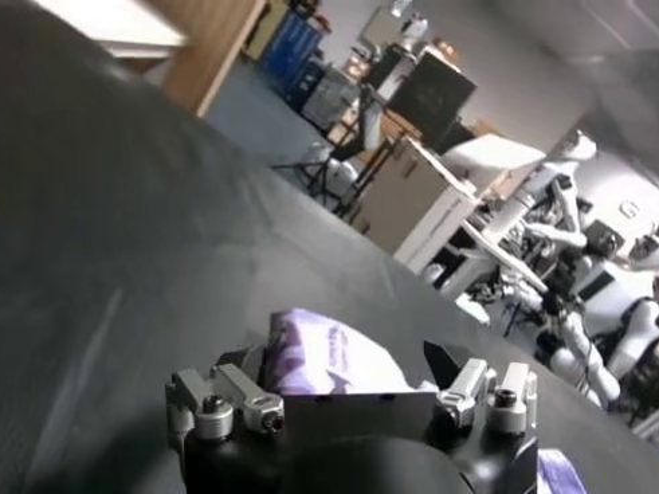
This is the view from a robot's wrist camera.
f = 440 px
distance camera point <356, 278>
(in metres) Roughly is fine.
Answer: approx. 0.46 metres
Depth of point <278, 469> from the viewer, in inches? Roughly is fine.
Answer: approx. 6 inches
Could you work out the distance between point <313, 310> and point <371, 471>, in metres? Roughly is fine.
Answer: approx. 0.26 metres
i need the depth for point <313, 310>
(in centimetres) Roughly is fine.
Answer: approx. 39 centimetres
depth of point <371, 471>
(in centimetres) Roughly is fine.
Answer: approx. 14 centimetres
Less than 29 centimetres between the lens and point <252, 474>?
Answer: yep
